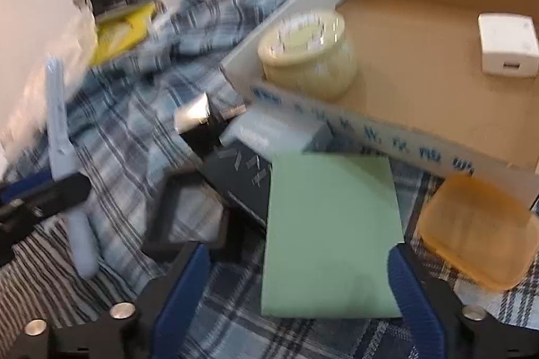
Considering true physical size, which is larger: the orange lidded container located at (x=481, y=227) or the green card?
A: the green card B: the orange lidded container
A: the green card
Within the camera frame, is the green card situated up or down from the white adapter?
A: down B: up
A: down
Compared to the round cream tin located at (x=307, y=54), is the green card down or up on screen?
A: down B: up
A: down
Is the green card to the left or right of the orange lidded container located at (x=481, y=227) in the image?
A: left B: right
A: left
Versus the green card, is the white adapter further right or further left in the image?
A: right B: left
A: right
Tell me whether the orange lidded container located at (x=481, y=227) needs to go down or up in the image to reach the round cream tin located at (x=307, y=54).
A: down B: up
B: up
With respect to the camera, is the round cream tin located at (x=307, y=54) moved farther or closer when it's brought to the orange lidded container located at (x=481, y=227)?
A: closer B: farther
A: closer
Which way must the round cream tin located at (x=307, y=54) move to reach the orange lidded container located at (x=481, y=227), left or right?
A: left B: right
B: right
